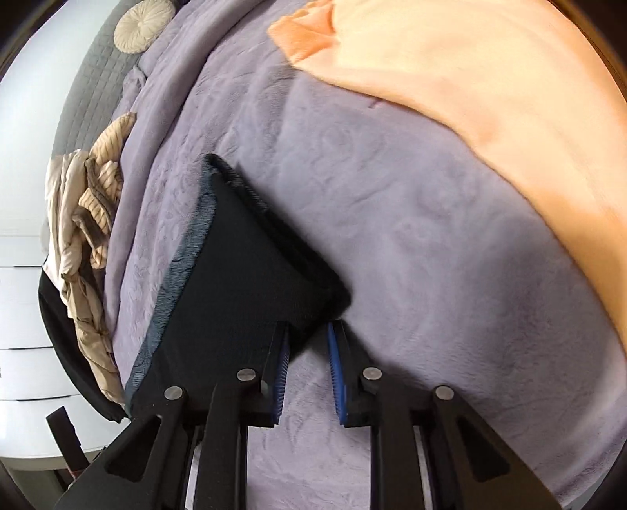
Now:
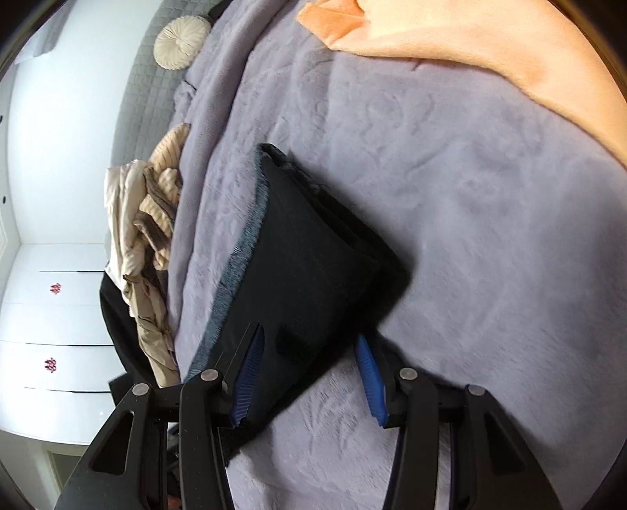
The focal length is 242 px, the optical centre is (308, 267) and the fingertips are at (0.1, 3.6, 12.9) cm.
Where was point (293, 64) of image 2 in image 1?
[253, 76]
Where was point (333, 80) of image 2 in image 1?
[291, 101]
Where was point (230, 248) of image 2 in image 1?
[171, 254]
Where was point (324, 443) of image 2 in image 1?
[276, 439]
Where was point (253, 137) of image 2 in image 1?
[202, 144]
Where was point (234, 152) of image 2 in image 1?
[180, 157]
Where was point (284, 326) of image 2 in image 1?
[231, 335]
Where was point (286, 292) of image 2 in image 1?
[233, 304]
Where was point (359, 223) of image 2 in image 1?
[304, 245]
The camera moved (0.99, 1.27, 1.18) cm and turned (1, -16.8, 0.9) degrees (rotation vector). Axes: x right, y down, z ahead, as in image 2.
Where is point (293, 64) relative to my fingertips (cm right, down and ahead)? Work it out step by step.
Match in image 1: (253, 76)
Lens distortion: too large to triangulate
Depth ≈ 15.5 cm
Right of the camera ≈ -1.3 cm
Down from the camera ≈ -17.7 cm
From the fingertips = (right, down, depth) - fingertips = (-1.3, -17.7, 15.5) - (0.1, 3.6, 12.9) = (-1.4, -21.3, 2.6) cm
If I closed now, would that point be between the fingertips? no
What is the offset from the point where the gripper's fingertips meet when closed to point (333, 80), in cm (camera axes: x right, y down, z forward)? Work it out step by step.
Match in image 1: (291, 101)
Lens distortion: too large to triangulate
Depth ≈ 12.2 cm
Right of the camera ≈ 1.6 cm
Down from the camera ≈ -12.2 cm
From the fingertips = (right, down, depth) - fingertips = (1.6, -12.2, 12.2) - (0.1, 3.6, 12.9) = (1.5, -15.8, -0.7) cm
If I closed now, would that point be between the fingertips? no
